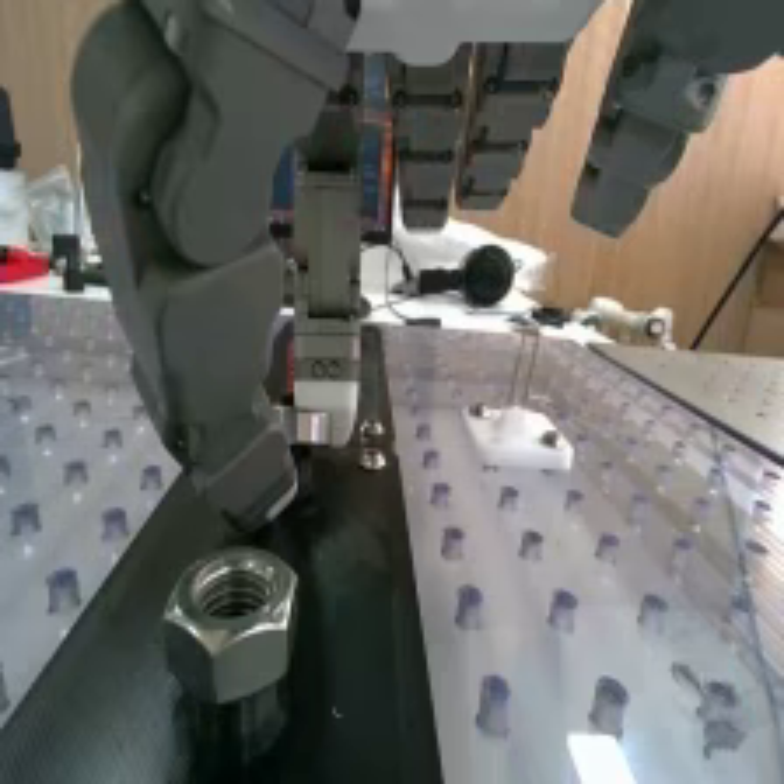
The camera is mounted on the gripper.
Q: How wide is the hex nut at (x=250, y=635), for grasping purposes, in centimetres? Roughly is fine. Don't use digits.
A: Two centimetres.
